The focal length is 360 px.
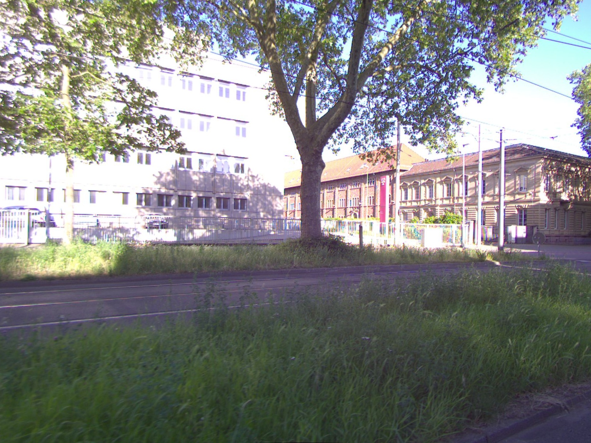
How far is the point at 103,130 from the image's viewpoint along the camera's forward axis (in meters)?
11.4

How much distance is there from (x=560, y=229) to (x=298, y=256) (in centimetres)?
4637

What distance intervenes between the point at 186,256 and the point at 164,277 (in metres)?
1.41

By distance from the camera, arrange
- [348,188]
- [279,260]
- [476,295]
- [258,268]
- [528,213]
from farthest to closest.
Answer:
[348,188], [528,213], [279,260], [258,268], [476,295]

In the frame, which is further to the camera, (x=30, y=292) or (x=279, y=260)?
(x=279, y=260)

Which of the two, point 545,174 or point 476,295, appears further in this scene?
point 545,174

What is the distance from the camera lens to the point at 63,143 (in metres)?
11.5

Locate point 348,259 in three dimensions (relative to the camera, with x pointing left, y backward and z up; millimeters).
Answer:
(-1960, -13273, -1334)

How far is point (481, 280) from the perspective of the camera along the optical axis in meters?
5.84

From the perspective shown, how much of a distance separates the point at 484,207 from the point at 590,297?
47.5 metres

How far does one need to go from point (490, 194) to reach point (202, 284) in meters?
48.5

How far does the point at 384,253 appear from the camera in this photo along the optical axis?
14.3m

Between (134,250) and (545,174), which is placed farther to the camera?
(545,174)

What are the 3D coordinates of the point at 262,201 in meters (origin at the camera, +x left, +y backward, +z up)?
(4.46, -49.84, 2.67)

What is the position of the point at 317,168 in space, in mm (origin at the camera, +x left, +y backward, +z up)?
(-890, -14787, 2074)

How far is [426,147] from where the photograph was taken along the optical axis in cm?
2006

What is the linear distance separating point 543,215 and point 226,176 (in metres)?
39.9

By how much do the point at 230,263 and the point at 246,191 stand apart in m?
37.9

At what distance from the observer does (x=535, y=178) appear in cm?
4292

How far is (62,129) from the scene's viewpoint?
45.5 ft

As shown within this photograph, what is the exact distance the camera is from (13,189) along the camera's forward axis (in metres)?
40.4

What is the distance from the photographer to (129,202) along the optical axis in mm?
41966

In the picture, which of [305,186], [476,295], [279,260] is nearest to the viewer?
[476,295]
